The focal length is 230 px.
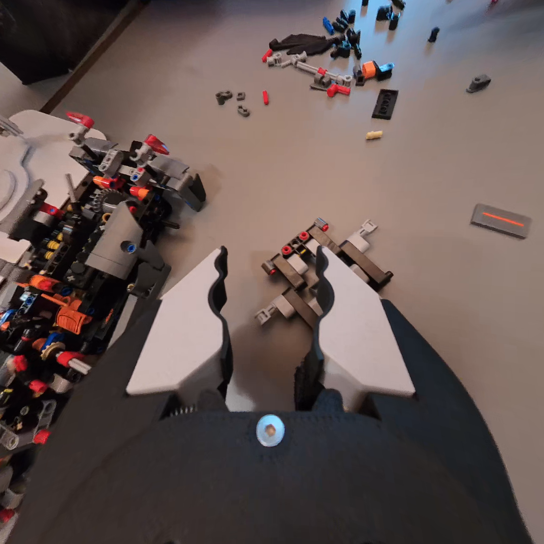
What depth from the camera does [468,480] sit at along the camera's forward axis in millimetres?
45

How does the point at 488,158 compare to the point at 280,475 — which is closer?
the point at 280,475

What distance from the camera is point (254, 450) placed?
0.151ft

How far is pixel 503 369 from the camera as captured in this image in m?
0.132

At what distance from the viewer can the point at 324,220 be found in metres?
0.179

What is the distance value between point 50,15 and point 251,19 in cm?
23.4

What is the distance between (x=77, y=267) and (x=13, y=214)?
65 mm

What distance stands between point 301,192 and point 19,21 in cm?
37.1

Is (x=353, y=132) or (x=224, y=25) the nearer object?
(x=353, y=132)

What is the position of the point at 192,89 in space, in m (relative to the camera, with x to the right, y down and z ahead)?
(-0.087, -0.201, 0.252)

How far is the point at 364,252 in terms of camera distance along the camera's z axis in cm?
15.4

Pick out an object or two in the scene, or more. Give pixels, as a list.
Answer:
- large partly built model (88, 250)

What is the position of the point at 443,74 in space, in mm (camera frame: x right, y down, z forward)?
(154, -178, 206)

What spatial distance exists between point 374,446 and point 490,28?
0.362m

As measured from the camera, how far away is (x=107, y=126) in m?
0.254

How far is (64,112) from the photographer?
0.274 meters

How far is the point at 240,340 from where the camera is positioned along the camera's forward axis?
0.160 m

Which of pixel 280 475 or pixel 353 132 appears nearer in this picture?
pixel 280 475
